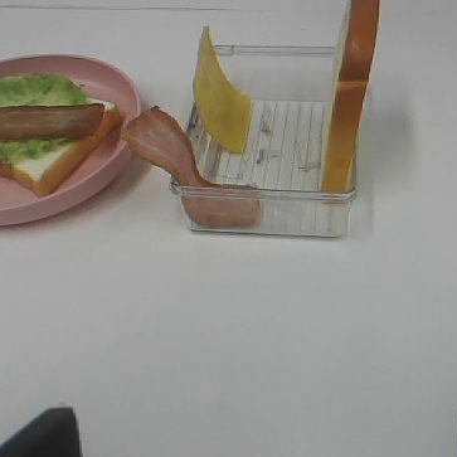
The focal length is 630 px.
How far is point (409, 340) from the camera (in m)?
0.409
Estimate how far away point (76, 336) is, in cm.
42.2
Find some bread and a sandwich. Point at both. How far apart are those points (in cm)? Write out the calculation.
Bread: at (359, 25), depth ≈ 40.1 cm
Sandwich: at (29, 126), depth ≈ 51.9 cm
Offset in the image plane ≈ 25.4 cm
Depth offset = 51.9 - 40.1 = 11.8 cm
Distance = √(offset in the image plane² + depth offset²) = √(25.4² + 11.8²) = 28.0 cm
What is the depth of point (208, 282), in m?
0.447
